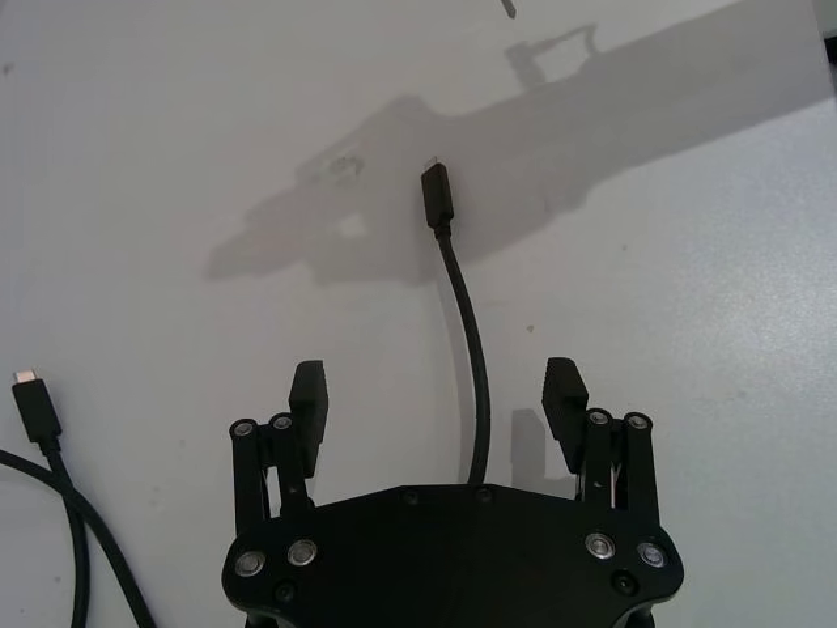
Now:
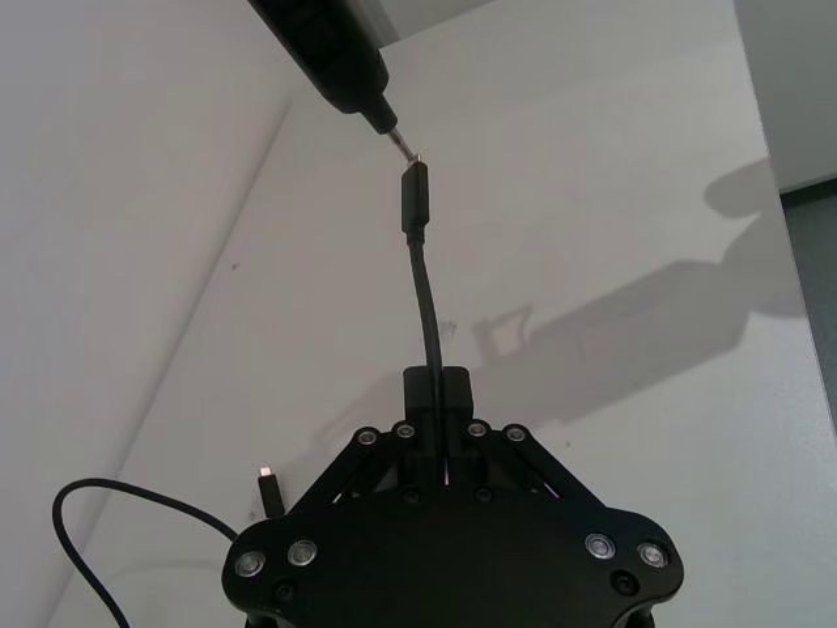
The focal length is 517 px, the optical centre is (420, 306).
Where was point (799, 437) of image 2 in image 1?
[802, 305]
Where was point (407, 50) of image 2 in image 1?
out of view
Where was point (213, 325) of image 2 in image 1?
out of view
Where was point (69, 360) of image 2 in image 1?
out of view
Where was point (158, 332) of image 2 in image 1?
out of view
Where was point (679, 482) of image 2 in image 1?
[665, 362]
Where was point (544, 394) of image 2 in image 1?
[487, 252]
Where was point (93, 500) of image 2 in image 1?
out of view
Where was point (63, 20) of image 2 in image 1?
out of view
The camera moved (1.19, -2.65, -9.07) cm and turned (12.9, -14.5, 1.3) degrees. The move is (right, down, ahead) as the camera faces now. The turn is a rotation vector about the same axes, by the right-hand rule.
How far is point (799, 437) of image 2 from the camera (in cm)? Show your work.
Match in image 1: (802, 305)
Lens distortion: small
Corrected for the turn = (802, 305) rotated by (-12.9, 14.5, -1.3) degrees = (1075, 427)
Parallax in x = 1075 - 799 = 276 px
Pixels from centre = 1075 - 420 = 655 px
Depth = (focal length · move right - pixels from centre · move ahead) / parallax = (517 · 1.19 - 655 · (-9.07)) / 276 = (615.23 - (-5940.85)) / 276 = 6556.08 / 276 = 23.8 cm
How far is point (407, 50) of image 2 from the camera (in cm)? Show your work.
Match in image 1: out of view, so can't triangulate
Depth by eye ≈ 74.2 cm
